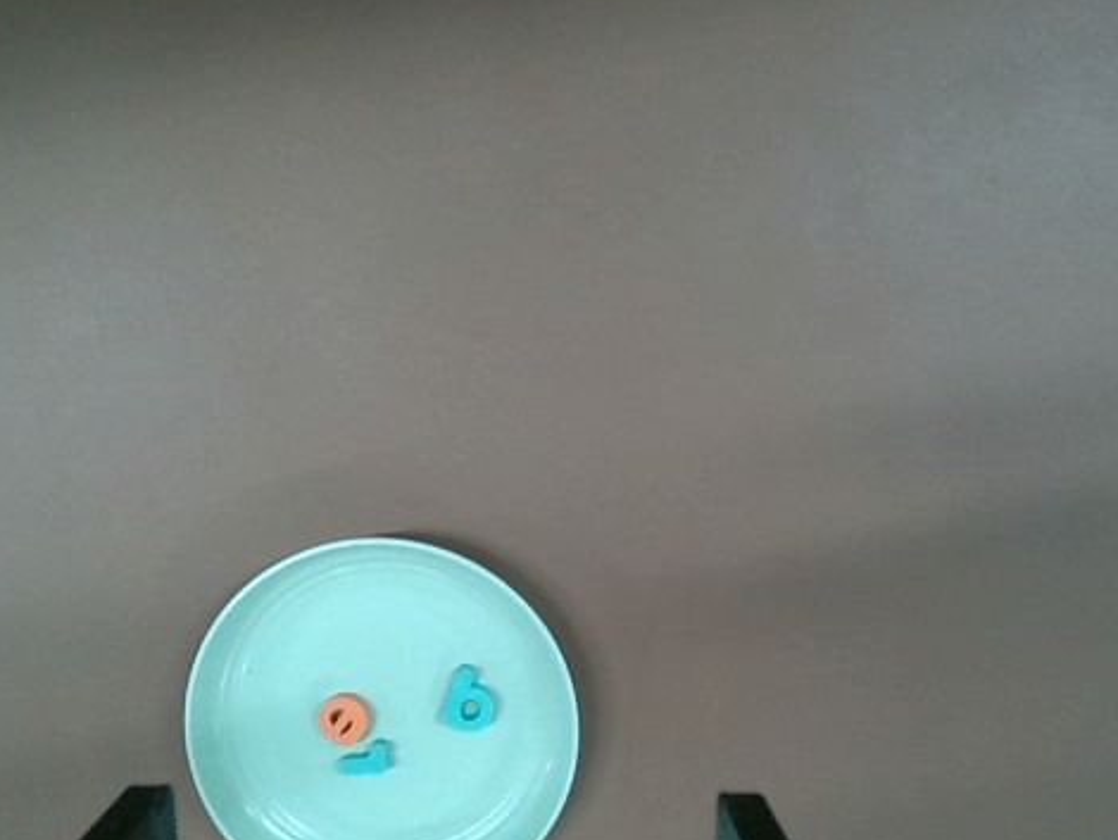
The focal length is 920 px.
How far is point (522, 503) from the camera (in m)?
0.471
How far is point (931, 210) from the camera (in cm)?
44.6
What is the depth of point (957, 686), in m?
0.476
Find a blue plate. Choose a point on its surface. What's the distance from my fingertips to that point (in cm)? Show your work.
Where the fingertips would meet: pixel (454, 812), depth ~ 16.4 cm
Blue plate: pixel (400, 819), depth ~ 49.1 cm
Ahead = object depth - fingertip depth = 49.1 - 16.4 = 32.7 cm
Right of the fingertips ~ -5.0 cm
Down from the fingertips ~ 12.3 cm
Total distance = sqrt(ahead**2 + right**2 + down**2) = sqrt(32.7**2 + (-5.0)**2 + 12.3**2) = 35.3 cm
